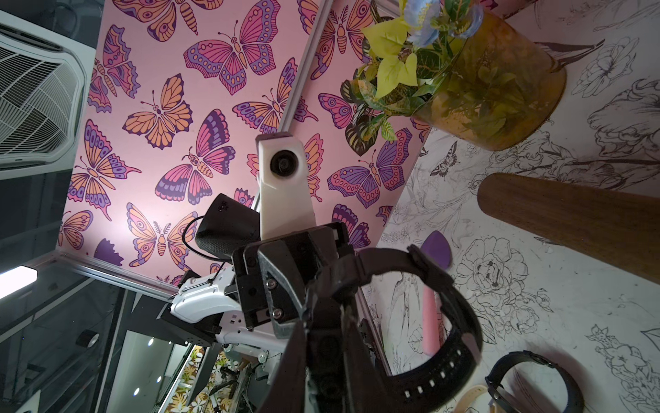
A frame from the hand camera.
Question: Where along the depth axis is the spot at pixel <492, 24>, counting from the camera?
Answer: Its depth is about 307 millimetres.

Question: I'm trying to tell which is farther from the camera, the bar at <571, 229> or the spot at pixel <509, 292>.
Answer: The spot at pixel <509, 292> is more distant.

Question: How far is the spot at pixel <553, 289> from where the picture was taken?
Answer: 256 millimetres from the camera.

Question: Which sits in front relative to the camera, the spot at pixel <197, 54> or the spot at pixel <594, 317>?
Answer: Pretty sure it's the spot at pixel <594, 317>.

Question: How do the spot at pixel <225, 128> and the spot at pixel <541, 212> compare, which is closer to the camera?
Answer: That would be the spot at pixel <541, 212>.

Question: Quick check: how far is the spot at pixel <197, 54> from the bar at <571, 229>?
Answer: Best guess: 826 millimetres.

Question: Estimate the true distance between the spot at pixel <594, 317> and the spot at pixel <225, 128>.
Answer: Straight line: 790 millimetres.

